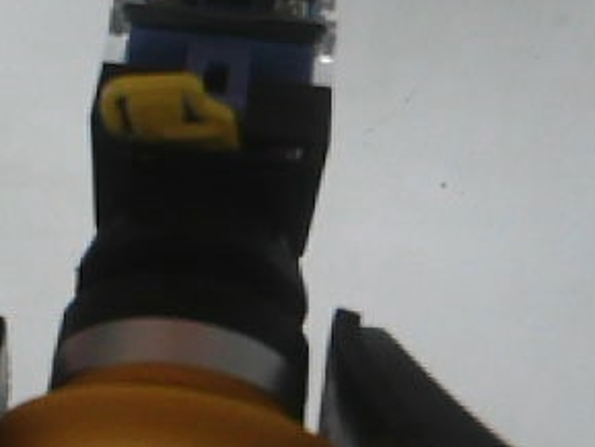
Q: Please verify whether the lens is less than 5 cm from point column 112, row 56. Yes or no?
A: no
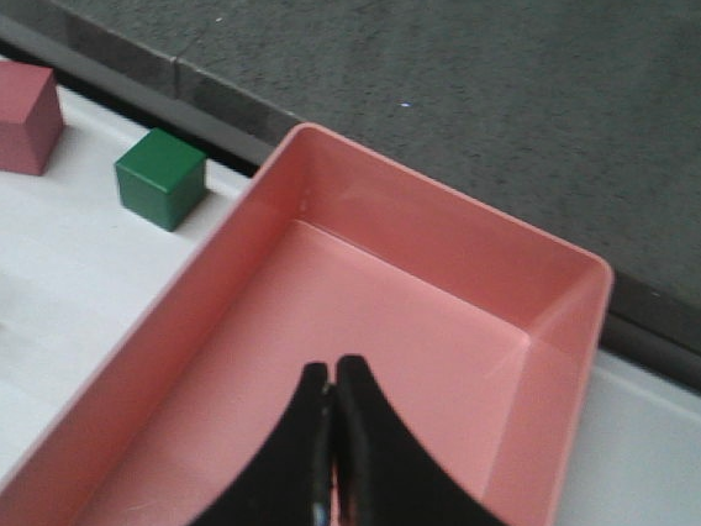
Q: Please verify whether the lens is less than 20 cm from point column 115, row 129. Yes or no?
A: no
